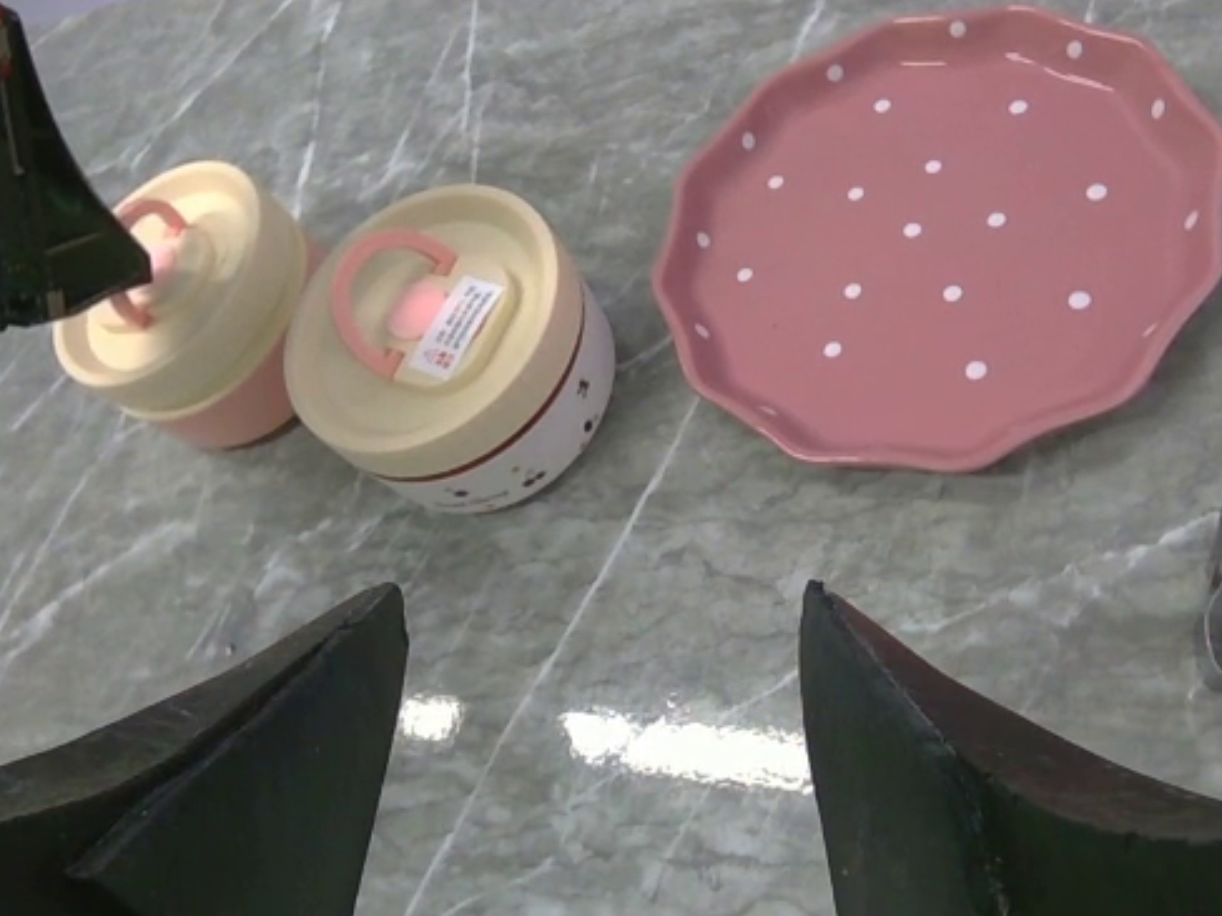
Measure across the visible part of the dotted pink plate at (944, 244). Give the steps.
Actual size ≈ 19.3 cm
Edges: (680, 360), (1212, 118)
Size in pixels = √((1212 - 680)² + (360 - 118)²) = 584 px
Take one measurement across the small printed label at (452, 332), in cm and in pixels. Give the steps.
Actual size ≈ 4.0 cm
Edges: (425, 375), (485, 282)
Size in pixels = √((485 - 425)² + (375 - 282)²) = 111 px
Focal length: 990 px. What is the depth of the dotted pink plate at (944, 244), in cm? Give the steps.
Depth = focal length · actual size / size in pixels = 990 · 19.3 / 584 = 32.7 cm
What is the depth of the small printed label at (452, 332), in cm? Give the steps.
Depth = focal length · actual size / size in pixels = 990 · 4.0 / 111 = 35.7 cm
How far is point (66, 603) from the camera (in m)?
0.468
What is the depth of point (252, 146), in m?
0.559
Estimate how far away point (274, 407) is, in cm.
44.5
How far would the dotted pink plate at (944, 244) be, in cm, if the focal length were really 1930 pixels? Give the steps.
Depth = focal length · actual size / size in pixels = 1930 · 19.3 / 584 = 63.8 cm
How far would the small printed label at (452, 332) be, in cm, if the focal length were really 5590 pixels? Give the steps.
Depth = focal length · actual size / size in pixels = 5590 · 4.0 / 111 = 201.4 cm
